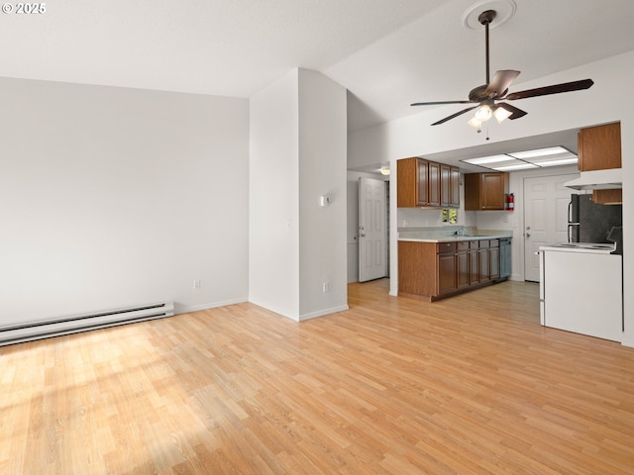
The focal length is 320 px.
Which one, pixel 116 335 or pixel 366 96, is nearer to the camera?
pixel 116 335

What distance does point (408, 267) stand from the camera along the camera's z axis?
534cm

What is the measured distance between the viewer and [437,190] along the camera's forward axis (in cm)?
574

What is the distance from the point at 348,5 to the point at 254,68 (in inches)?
60.8

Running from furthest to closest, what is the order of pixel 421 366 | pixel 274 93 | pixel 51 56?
pixel 274 93
pixel 51 56
pixel 421 366

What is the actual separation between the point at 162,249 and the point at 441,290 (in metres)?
4.14

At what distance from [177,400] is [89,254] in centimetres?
259

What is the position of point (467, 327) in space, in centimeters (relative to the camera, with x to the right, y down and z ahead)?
(178, 106, 383)

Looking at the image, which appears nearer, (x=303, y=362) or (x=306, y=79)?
(x=303, y=362)

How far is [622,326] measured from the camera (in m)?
3.28

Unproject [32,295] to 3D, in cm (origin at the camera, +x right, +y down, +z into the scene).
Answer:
(-322, 65, 364)

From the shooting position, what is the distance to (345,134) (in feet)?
15.0

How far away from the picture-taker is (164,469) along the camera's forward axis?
1639 millimetres

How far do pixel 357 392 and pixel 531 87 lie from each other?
4071 millimetres

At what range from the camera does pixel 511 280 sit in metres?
6.78

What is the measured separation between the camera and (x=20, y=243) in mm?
3562

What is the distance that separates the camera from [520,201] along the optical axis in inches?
265

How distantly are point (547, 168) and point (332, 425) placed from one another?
660 centimetres

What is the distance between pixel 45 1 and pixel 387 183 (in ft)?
19.9

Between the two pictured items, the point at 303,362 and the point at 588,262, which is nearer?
the point at 303,362

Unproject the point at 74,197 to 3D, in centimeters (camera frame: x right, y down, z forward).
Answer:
(-287, -48, 382)

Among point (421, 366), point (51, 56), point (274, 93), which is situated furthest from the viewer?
point (274, 93)

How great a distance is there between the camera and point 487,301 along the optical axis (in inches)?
199
